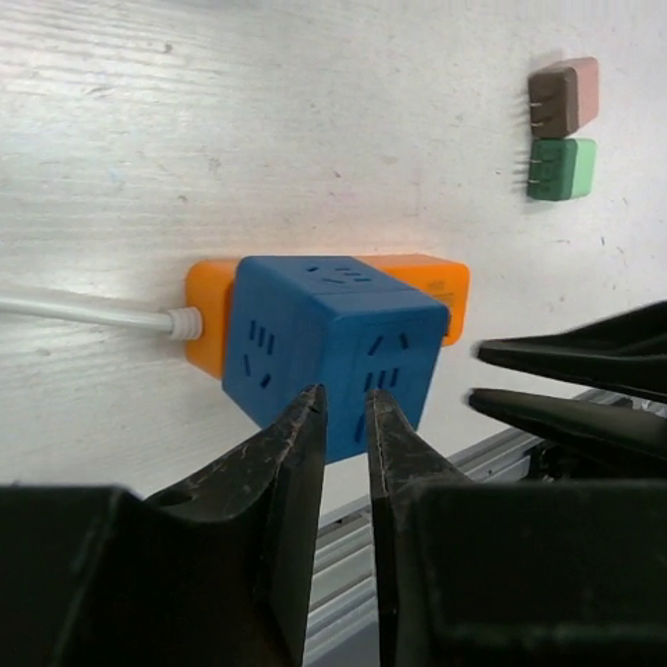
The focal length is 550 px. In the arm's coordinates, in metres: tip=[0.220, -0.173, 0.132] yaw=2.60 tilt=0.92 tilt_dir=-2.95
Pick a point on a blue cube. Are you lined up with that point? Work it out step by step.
Blue cube: at (334, 323)
Going straight down, the gripper lands at: (171, 320)
Gap right in the picture ≈ 0.016 m
Gap up in the picture ≈ 0.013 m
Picture right, in the arm's axes = (cos(yaw), sin(yaw)) = (cos(2.60), sin(2.60)) = (-0.857, 0.516)
Picture up, in the arm's axes = (-sin(yaw), cos(yaw)) = (-0.516, -0.857)
Move = gap right × picture right + gap up × picture up = 0.016 × (-0.857, 0.516) + 0.013 × (-0.516, -0.857) = (-0.020, -0.003) m
Target = tip + move = (0.220, -0.173) + (-0.020, -0.003) = (0.200, -0.176) m
Length of the move = √((-0.020)² + (-0.003)²) = 0.02022 m
Lined up (within 0.02 m)? 0.02022 ≥ 0.02, so no
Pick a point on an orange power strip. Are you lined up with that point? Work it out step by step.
Orange power strip: at (445, 278)
Going straight down, the gripper lands at: (171, 320)
Gap right in the picture ≈ 0.147 m
Gap up in the picture ≈ -0.002 m
Picture right, in the arm's axes = (cos(yaw), sin(yaw)) = (cos(2.60), sin(2.60)) = (-0.857, 0.516)
Picture up, in the arm's axes = (-sin(yaw), cos(yaw)) = (-0.516, -0.857)
Move = gap right × picture right + gap up × picture up = 0.147 × (-0.857, 0.516) + (-0.002) × (-0.516, -0.857) = (-0.125, 0.078) m
Target = tip + move = (0.220, -0.173) + (-0.125, 0.078) = (0.095, -0.095) m
Length of the move = √((-0.125)² + 0.078²) = 0.147 m
Lined up (within 0.02 m)? 0.147 ≥ 0.02, so no
